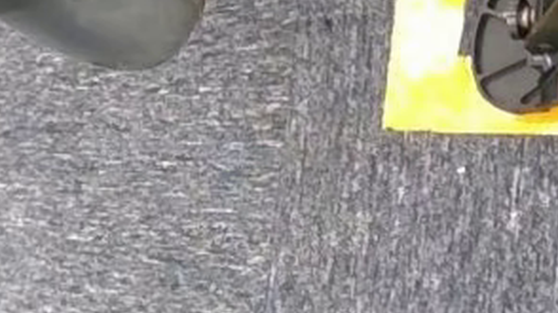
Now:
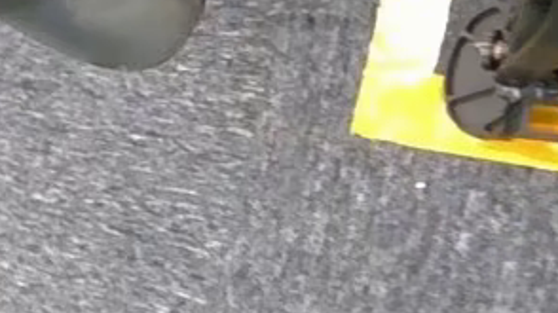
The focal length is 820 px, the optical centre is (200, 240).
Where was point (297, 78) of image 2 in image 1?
[321, 82]
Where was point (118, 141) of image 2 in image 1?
[148, 170]
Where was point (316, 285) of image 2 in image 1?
[366, 286]
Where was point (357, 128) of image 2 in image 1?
[389, 122]
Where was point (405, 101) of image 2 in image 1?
[434, 88]
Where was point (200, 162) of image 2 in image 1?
[233, 179]
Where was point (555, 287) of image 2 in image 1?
out of view
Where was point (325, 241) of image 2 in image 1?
[370, 241]
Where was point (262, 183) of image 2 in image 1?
[299, 191]
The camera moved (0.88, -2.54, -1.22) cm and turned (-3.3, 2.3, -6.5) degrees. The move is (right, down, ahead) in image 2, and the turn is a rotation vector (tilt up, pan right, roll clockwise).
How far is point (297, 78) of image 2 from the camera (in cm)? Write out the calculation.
Match in image 1: (321, 82)
Lens distortion: small
Corrected for the turn = (321, 82) rotated by (3.3, -2.3, 6.5) degrees = (309, 47)
Parallax in y = 47 - 78 = -31 px
Pixels from centre = 47 - 240 = -193 px
Depth = (focal length * move down - pixels from centre * move ahead) / parallax = (820 * (-2.54) - (-193) * (-1.22)) / (-31) = (-2082.8 - 235.46) / (-31) = -2318.26 / (-31) = 74.8 cm
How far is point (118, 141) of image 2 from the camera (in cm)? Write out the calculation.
Match in image 1: (148, 170)
Lens distortion: small
Corrected for the turn = (148, 170) rotated by (3.3, -2.3, 6.5) degrees = (125, 115)
Parallax in y = 115 - 141 = -26 px
Pixels from centre = 115 - 240 = -125 px
Depth = (focal length * move down - pixels from centre * move ahead) / parallax = (820 * (-2.54) - (-125) * (-1.22)) / (-26) = (-2082.8 - 152.5) / (-26) = -2235.3 / (-26) = 86.0 cm
